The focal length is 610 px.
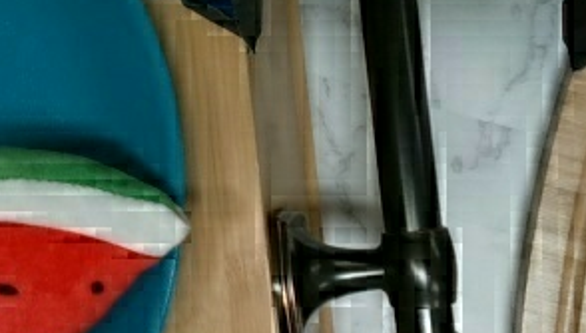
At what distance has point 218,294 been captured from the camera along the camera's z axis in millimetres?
196

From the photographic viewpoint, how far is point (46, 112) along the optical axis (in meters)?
0.200

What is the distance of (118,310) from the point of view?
0.183m

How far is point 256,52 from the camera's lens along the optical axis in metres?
0.218

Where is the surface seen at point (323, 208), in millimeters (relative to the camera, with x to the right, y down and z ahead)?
(16, 22, 321)

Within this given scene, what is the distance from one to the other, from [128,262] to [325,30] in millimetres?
195

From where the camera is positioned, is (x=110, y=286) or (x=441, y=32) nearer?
(x=110, y=286)

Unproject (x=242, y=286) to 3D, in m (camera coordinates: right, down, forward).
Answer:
(-0.016, 0.038, 0.194)

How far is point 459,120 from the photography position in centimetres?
30.8

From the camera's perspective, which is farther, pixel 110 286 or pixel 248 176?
pixel 248 176

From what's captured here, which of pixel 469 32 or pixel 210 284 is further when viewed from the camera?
pixel 469 32

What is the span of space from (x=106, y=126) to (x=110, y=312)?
0.057 m

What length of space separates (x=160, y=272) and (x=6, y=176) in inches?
1.91

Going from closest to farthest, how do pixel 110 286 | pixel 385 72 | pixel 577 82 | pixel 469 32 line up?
pixel 110 286 → pixel 385 72 → pixel 577 82 → pixel 469 32

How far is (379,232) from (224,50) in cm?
15.5

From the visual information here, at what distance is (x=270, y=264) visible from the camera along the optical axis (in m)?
0.196

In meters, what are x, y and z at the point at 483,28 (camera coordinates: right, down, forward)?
(0.094, -0.068, 0.307)

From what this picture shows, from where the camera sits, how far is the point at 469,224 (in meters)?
0.308

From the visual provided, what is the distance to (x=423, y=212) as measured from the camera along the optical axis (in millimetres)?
224

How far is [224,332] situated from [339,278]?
0.052m

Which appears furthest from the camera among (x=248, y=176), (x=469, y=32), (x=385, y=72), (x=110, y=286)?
(x=469, y=32)

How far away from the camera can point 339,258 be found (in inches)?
9.01

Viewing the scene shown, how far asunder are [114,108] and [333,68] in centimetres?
15.4
